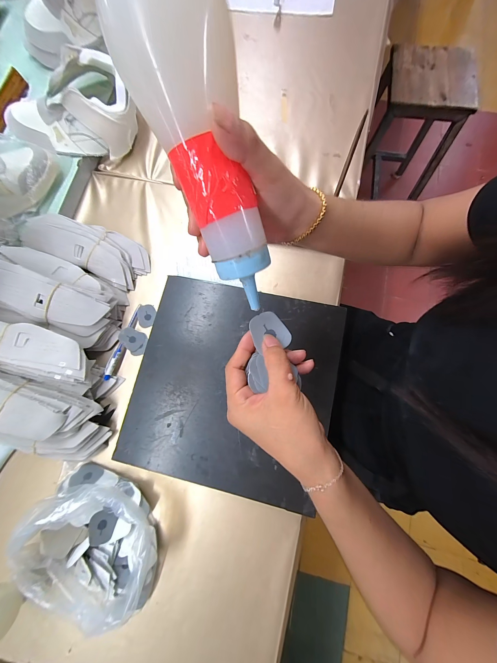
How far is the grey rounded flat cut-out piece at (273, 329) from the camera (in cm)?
22.5
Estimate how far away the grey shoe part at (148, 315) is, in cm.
42.4
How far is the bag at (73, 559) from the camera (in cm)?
32.2
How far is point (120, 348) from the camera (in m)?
0.407
